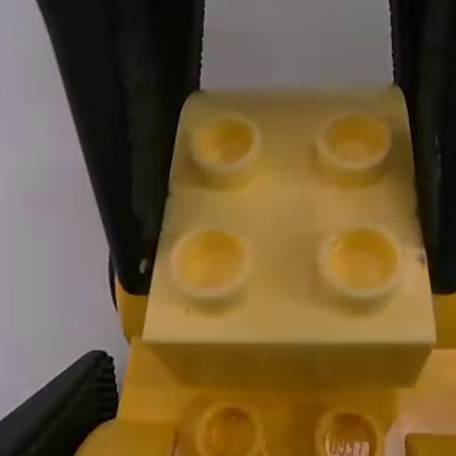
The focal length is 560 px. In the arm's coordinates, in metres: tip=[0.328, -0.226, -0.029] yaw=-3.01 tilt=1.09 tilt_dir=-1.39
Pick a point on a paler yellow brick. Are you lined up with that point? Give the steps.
Paler yellow brick: pixel (294, 257)
Going straight down, the gripper lands at: (287, 378)
Offset right in the picture ~ 0.004 m
Offset up in the picture ~ 0.007 m
Picture right, in the arm's axes = (cos(yaw), sin(yaw)) = (cos(-3.01), sin(-3.01)) = (-0.991, -0.131)
Picture up, in the arm's axes = (-sin(yaw), cos(yaw)) = (0.131, -0.991)
Move = offset right * picture right + offset up * picture up = 0.004 * (-0.991, -0.131) + 0.007 * (0.131, -0.991) = (-0.003, -0.007) m
Target = tip + move = (0.328, -0.226) + (-0.003, -0.007) = (0.325, -0.233) m
Distance to move = sqrt((-0.003)**2 + (-0.007)**2) = 0.008 m
Lined up (within 0.02 m)? 0.008 < 0.02, so yes
